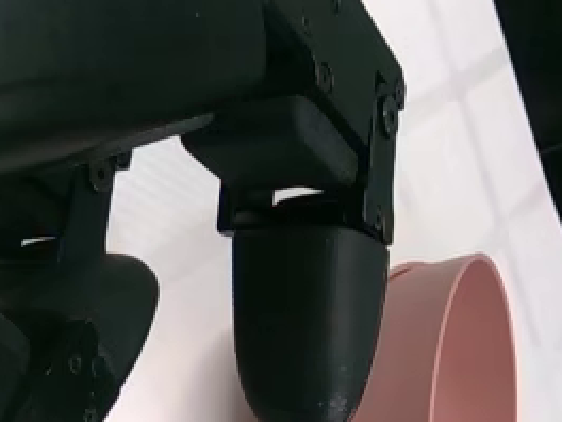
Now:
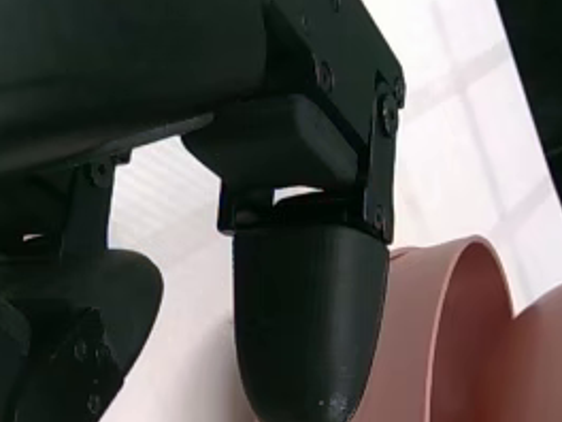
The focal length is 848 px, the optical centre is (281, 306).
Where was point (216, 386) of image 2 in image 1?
[220, 396]
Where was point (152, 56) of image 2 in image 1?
on the gripper
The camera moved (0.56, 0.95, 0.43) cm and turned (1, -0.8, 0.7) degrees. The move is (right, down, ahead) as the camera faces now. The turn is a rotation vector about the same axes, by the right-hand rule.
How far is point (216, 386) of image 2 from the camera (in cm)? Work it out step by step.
Same point in image 1: (220, 396)
Lens distortion: small
With the camera's turn undone = (220, 396) rotated by (-1, 0.8, -0.7) degrees = (233, 412)
Shift in y = 412 - 386 = 26 px
Pixels from centre = 412 - 306 = 106 px
Depth = (focal length · move down - pixels from centre · move ahead) / shift = (848 · 0.95 - 106 · 0.43) / 26 = (805.6 - 45.58) / 26 = 760.02 / 26 = 29.2 cm
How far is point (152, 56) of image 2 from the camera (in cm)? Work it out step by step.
Same point in image 1: it moves with the camera, so can't triangulate
Depth by eye ≈ 8.2 cm
